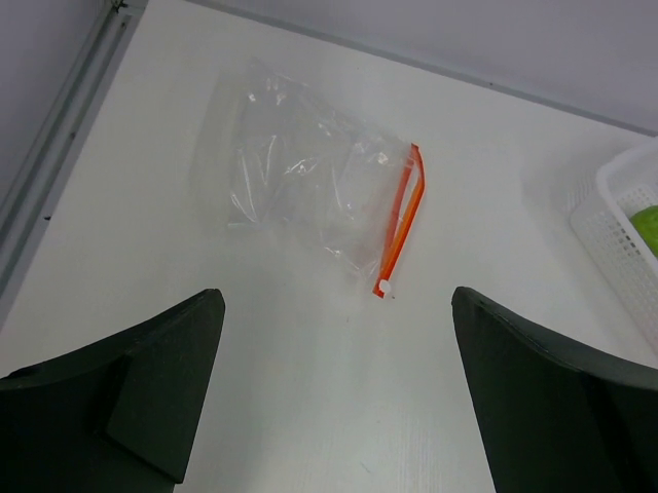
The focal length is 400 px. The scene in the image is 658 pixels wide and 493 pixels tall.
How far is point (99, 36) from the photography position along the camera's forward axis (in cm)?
55.9

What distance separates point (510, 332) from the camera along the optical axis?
0.340ft

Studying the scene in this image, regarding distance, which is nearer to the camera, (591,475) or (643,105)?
(591,475)

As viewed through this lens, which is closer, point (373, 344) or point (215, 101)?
point (373, 344)

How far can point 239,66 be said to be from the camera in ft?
1.895

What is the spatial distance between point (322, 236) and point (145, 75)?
0.327 meters

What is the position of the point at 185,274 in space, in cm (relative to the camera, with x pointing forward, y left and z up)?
(45.7, 17.0, -3.1)

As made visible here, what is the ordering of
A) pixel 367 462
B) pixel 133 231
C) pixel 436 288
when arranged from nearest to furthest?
1. pixel 367 462
2. pixel 133 231
3. pixel 436 288

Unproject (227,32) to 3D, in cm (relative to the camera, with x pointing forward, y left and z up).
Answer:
(59.5, 15.9, 32.1)

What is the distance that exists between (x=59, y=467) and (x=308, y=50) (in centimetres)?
64.6

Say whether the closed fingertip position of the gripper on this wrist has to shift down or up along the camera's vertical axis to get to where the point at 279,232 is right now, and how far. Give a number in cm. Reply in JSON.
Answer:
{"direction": "up", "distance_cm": 3.7}

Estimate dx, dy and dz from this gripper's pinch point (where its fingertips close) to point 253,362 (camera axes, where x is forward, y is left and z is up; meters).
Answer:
(0.290, 0.089, -0.107)

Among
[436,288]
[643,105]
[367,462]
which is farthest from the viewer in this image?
[643,105]

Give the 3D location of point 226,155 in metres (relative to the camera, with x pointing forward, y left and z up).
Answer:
(0.522, 0.140, 0.119)

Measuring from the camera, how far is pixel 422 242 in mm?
537

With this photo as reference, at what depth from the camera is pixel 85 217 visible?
1.496 ft

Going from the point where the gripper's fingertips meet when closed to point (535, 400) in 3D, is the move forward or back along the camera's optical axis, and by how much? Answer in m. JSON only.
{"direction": "back", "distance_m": 0.063}

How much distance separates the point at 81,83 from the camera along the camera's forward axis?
1.723 feet

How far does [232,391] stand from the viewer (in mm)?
424

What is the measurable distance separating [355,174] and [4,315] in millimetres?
431

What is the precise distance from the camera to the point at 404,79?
2.089ft

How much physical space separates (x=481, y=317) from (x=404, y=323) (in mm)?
381

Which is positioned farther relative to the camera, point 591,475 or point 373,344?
point 373,344

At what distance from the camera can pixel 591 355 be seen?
0.297ft

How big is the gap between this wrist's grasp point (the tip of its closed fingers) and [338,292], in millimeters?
341

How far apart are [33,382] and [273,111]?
0.545 m

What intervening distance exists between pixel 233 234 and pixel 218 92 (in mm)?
214
